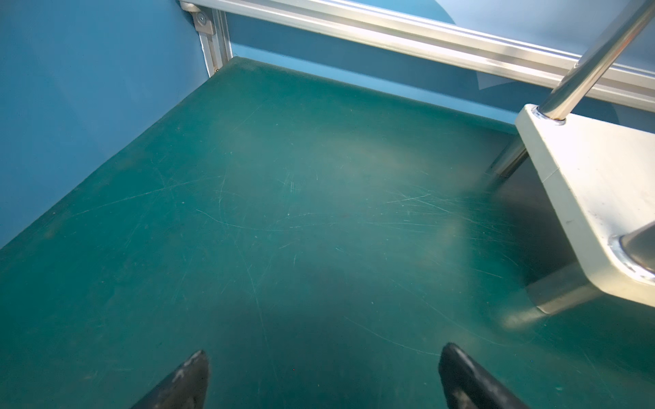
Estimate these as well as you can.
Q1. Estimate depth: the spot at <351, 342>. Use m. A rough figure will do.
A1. Around 0.15 metres

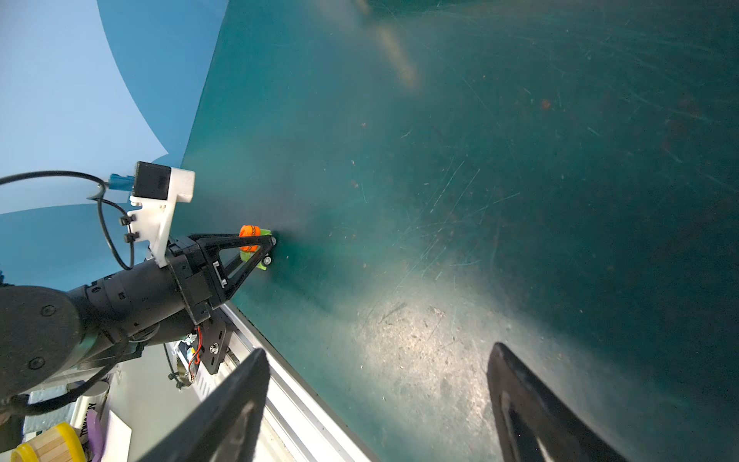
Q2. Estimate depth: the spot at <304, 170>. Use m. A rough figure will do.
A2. Around 0.33 metres

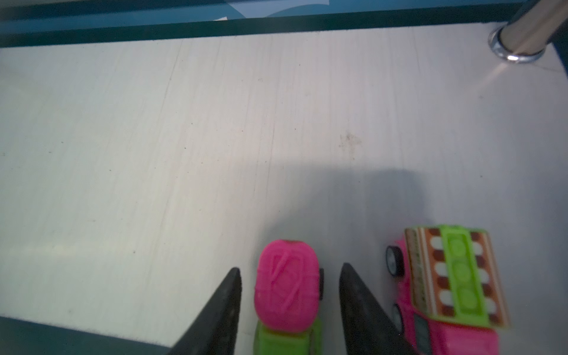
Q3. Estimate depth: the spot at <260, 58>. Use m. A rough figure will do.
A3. Around 0.16 metres

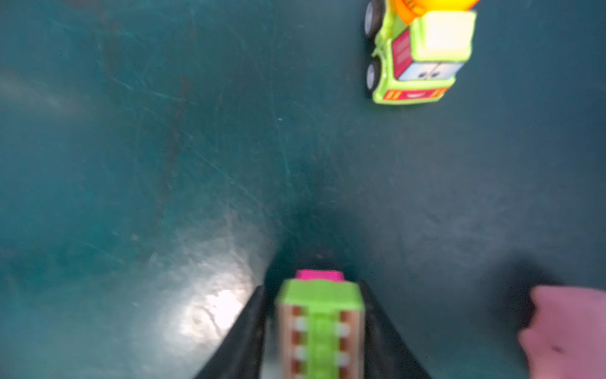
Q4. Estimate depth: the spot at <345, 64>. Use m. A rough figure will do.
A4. Around 0.10 metres

